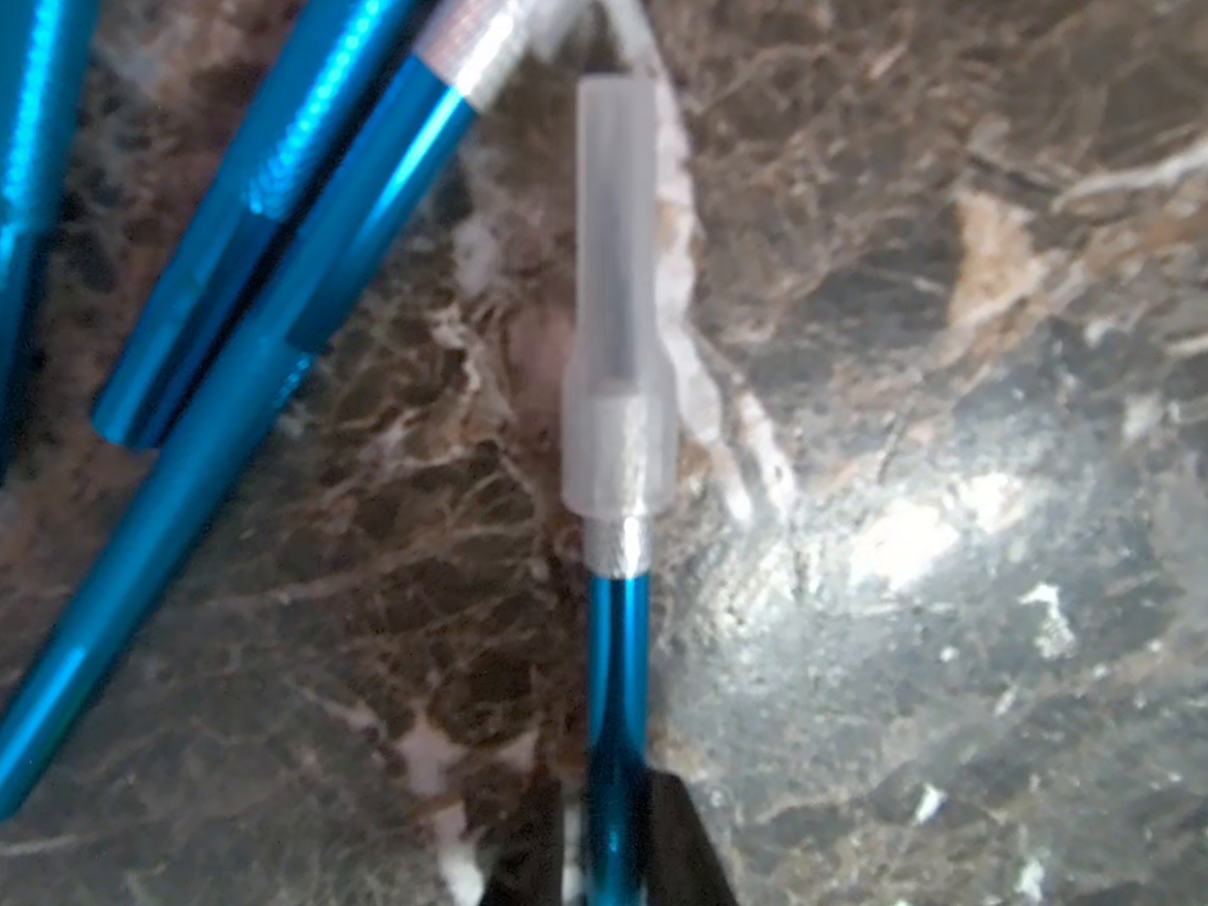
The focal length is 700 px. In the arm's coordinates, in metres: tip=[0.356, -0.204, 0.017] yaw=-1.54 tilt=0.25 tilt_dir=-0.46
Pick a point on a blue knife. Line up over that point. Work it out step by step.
Blue knife: at (617, 675)
Spot straight below the gripper: (603, 813)
Offset right in the picture: about 0.002 m
Offset up in the picture: about 0.023 m
Picture right, in the arm's axes = (cos(yaw), sin(yaw)) = (cos(-1.54), sin(-1.54)) = (0.031, -1.000)
Picture up, in the arm's axes = (-sin(yaw), cos(yaw)) = (1.000, 0.031)
Move = offset right * picture right + offset up * picture up = 0.002 * (0.031, -1.000) + 0.023 * (1.000, 0.031) = (0.023, -0.001) m
New position = tip + move = (0.356, -0.204) + (0.023, -0.001) = (0.379, -0.205) m
Distance to move = sqrt(0.023^2 + (-0.001)^2) = 0.023 m
Lined up before the move (within 0.02 m)? 0.023 >= 0.02, so no
